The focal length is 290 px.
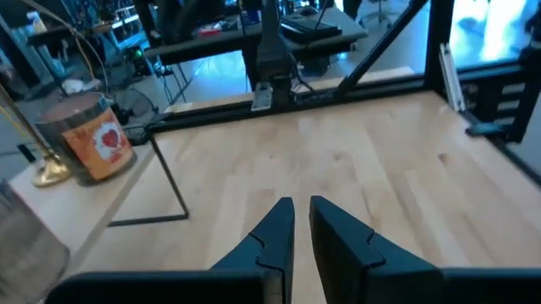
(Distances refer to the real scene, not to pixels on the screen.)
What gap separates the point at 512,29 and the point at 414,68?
3.311m

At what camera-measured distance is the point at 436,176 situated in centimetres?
45.0

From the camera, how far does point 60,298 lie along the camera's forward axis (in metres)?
0.036

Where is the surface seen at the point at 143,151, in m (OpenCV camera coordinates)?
(-0.171, -0.001, 0.390)

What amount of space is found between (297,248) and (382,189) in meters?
0.168

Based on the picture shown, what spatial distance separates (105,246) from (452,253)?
1.633 feet

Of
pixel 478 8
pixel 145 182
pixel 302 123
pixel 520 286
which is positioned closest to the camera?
pixel 520 286

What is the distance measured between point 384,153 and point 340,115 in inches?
6.91

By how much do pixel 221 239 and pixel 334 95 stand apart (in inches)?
17.99

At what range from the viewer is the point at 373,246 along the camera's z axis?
66 millimetres

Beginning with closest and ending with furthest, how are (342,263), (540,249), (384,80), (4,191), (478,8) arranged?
(342,263), (4,191), (540,249), (384,80), (478,8)

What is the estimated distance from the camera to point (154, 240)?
450mm

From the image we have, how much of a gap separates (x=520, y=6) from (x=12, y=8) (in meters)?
6.344

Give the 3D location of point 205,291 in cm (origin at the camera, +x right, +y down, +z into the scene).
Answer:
(-0.8, 1.7, 3.5)

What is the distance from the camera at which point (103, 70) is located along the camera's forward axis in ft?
13.444

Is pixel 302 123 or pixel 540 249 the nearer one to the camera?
pixel 540 249

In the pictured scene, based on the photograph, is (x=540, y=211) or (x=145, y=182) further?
(x=145, y=182)

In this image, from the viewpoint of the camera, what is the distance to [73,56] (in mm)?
4076

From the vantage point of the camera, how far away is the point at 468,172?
1.459 ft

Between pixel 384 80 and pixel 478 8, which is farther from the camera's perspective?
pixel 478 8

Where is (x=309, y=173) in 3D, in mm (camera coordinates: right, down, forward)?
(70, 39, 515)

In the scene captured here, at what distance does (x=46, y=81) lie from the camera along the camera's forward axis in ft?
13.508

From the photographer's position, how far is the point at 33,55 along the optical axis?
155.38 inches
